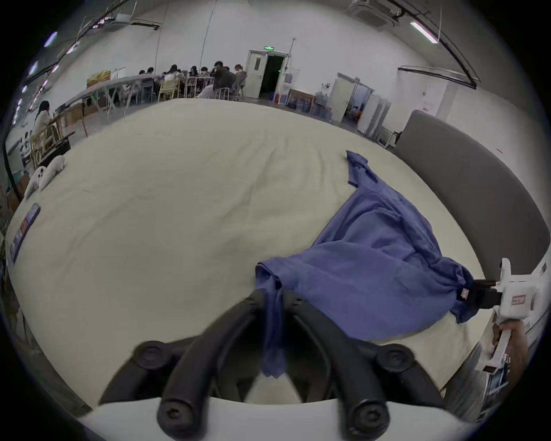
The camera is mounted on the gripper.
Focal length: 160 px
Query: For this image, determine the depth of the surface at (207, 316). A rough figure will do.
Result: roughly 12 cm
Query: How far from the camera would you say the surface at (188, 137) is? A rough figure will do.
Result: roughly 37 cm
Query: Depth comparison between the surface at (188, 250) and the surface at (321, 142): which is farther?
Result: the surface at (321, 142)
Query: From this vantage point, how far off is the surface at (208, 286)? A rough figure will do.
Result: roughly 14 cm
